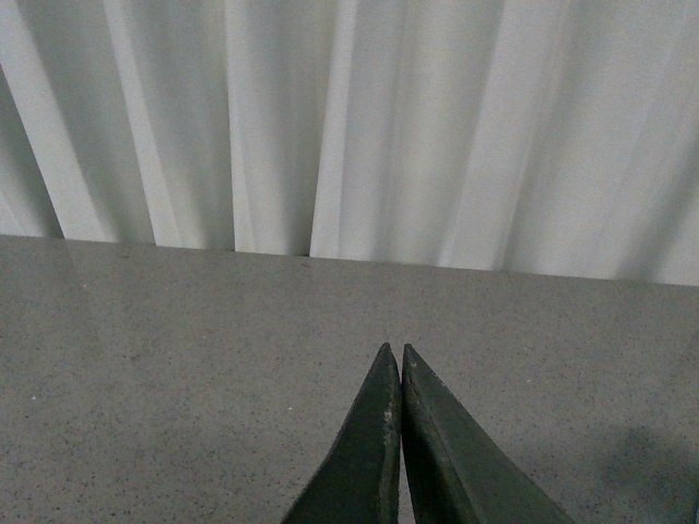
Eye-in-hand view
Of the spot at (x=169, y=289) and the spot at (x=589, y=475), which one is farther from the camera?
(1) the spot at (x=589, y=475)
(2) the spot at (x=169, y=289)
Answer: 2
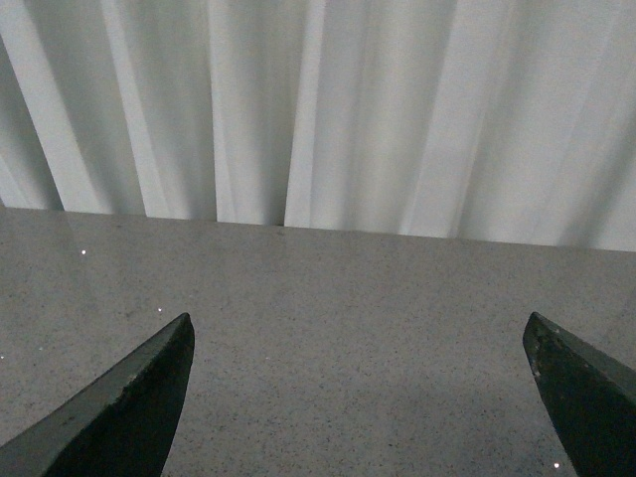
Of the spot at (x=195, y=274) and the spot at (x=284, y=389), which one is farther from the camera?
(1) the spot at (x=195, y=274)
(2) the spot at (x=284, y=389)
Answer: 1
